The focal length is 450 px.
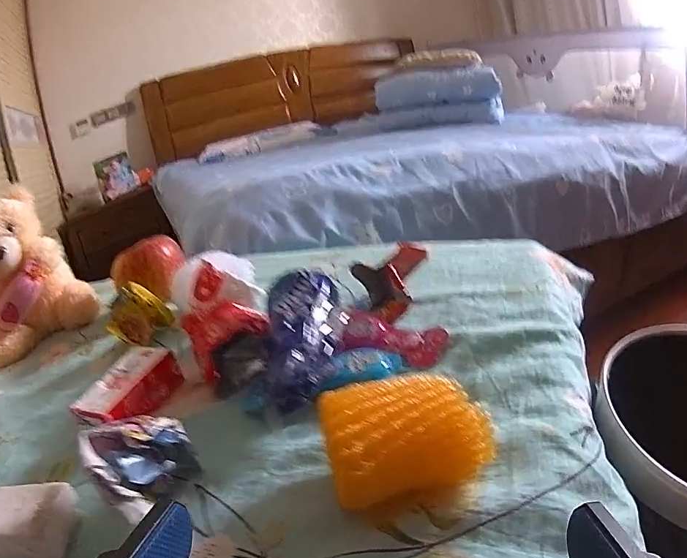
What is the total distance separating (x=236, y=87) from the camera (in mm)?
2457

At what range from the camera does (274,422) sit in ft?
0.881

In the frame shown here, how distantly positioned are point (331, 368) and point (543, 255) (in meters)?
0.279

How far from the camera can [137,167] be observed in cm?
238.0

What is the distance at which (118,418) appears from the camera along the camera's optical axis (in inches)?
10.86

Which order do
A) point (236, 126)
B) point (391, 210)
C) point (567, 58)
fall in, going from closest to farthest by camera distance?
1. point (391, 210)
2. point (567, 58)
3. point (236, 126)

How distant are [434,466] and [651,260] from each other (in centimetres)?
128.9

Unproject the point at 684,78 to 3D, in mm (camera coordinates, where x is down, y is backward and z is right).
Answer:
(-912, -1309, 1315)

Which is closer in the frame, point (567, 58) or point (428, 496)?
point (428, 496)

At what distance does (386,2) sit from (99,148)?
6.764ft

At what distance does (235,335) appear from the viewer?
30.5 centimetres

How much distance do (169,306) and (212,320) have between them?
0.660 ft

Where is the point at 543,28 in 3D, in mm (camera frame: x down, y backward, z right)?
(-1833, -2578, 1304)

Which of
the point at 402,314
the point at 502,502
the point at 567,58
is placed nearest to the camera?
the point at 502,502

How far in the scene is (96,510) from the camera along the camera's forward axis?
0.219 metres

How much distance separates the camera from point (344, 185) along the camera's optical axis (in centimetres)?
72.3

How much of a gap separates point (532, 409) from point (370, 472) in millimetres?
116

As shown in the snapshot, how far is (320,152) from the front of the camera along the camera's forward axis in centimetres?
148.2

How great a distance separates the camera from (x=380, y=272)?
14.12 inches

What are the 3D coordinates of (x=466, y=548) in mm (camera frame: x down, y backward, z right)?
(109, -157, 50)

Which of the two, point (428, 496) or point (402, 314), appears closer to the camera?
point (428, 496)

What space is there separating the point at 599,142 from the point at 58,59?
8.824 feet

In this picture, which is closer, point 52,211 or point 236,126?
point 52,211
